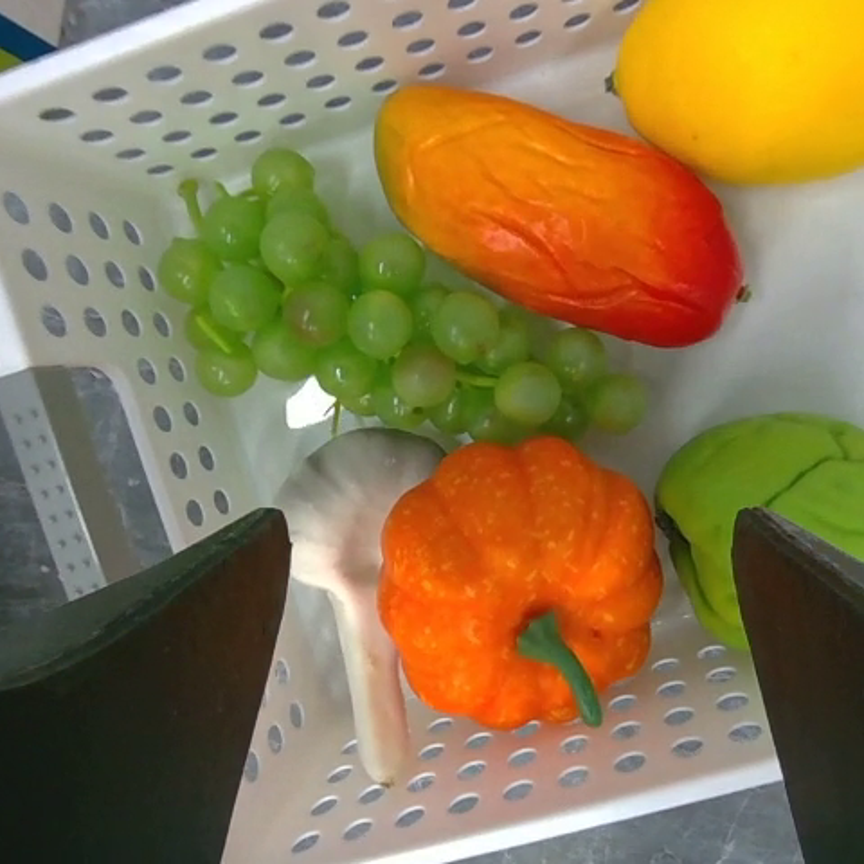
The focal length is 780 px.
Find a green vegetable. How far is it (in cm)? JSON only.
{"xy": [794, 495], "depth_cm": 19.6}
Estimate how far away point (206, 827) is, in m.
0.109
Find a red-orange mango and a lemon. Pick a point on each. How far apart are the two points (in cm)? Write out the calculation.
Red-orange mango: pixel (560, 216), depth ≈ 20.3 cm
Lemon: pixel (785, 63), depth ≈ 19.1 cm
Gap across the image ≈ 6.5 cm
Depth gap = 20.3 − 19.1 = 1.2 cm
Distance = √(gap across the image² + depth gap²) = √(6.5² + 1.2²) = 6.6 cm
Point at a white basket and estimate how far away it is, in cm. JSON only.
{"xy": [29, 126], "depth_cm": 19.1}
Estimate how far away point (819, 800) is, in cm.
10.7
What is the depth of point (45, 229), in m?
0.203
